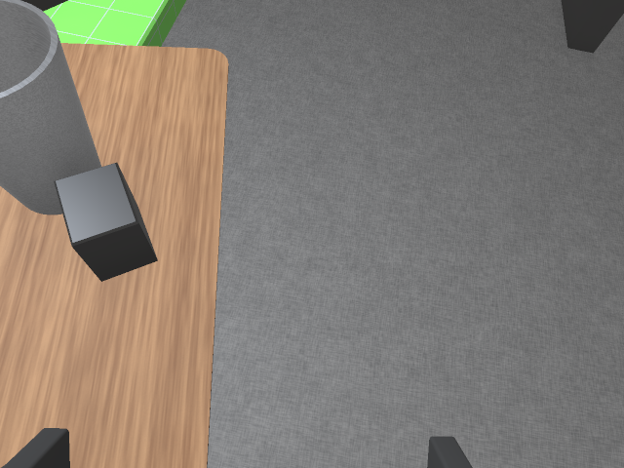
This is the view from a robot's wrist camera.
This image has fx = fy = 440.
wrist-cam TCP alignment to the block at (104, 221) (cm): left: 8.6 and up: 4.6
gripper move toward the spot at pixel (154, 229) (cm): left: 7.8, up: 3.7 and forward: 17.3
the cup at (38, 110) lateral side relative to the gripper: left
